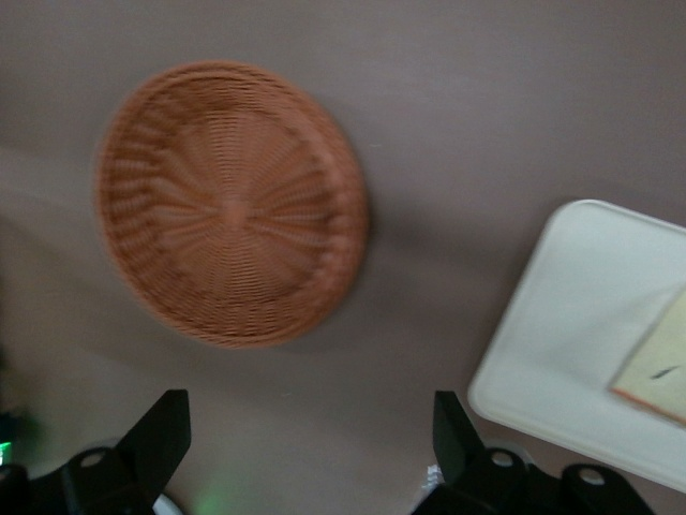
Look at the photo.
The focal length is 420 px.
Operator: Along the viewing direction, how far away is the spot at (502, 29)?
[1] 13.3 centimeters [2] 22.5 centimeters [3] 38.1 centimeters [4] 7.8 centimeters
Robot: 3
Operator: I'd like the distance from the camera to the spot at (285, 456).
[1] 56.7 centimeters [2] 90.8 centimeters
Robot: 1
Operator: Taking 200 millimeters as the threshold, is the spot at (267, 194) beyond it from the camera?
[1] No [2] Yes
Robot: 2
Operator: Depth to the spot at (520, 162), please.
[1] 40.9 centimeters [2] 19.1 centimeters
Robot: 1
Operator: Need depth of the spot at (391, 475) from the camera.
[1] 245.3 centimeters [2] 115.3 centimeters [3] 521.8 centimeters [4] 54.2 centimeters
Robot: 4
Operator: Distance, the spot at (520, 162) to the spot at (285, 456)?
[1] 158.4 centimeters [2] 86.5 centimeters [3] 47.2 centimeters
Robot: 3
